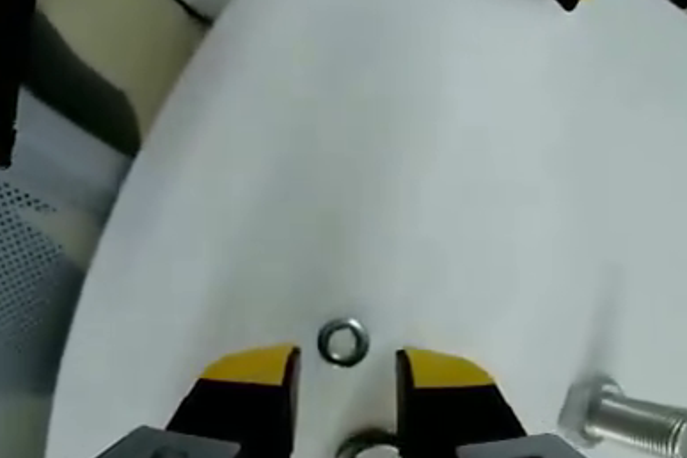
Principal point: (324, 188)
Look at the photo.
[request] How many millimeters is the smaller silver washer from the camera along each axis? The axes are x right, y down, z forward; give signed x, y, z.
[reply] (5, 58, 134)
